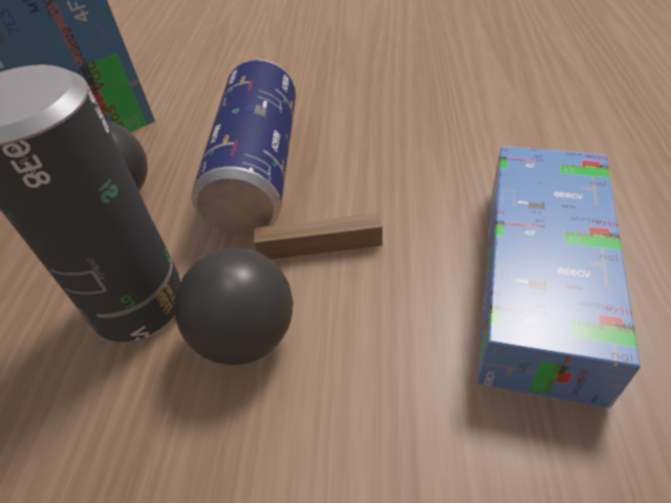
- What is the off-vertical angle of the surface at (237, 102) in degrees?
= 81
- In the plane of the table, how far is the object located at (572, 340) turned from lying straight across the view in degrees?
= 76
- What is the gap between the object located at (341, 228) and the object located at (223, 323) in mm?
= 27
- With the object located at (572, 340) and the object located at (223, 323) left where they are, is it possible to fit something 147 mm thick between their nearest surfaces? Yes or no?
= no
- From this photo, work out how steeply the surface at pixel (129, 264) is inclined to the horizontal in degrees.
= 90
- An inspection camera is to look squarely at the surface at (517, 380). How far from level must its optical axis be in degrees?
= 0
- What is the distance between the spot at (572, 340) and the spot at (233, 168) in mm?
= 190
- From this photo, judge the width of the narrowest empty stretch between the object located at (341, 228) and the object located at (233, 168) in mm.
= 6
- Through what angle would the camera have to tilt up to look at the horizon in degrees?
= 47
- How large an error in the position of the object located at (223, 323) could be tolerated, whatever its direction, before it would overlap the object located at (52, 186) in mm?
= 14
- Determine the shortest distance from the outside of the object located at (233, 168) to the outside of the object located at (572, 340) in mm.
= 122
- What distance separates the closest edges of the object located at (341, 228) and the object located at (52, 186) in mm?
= 45
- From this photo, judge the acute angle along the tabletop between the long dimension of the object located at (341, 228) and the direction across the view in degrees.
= 5
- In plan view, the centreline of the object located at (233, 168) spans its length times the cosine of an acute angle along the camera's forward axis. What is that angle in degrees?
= 6
